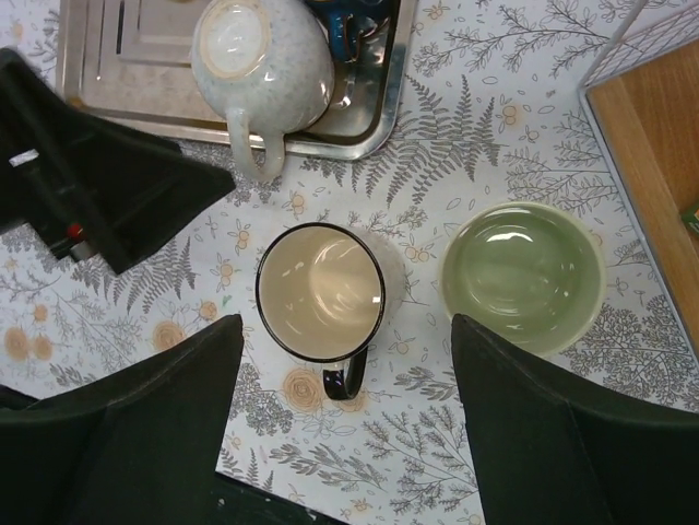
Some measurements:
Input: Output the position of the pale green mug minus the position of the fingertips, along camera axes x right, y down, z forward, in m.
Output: (0.128, -0.017, 0.164)
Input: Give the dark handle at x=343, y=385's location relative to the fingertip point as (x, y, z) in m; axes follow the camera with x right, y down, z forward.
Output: (-0.003, 0.060, 0.137)
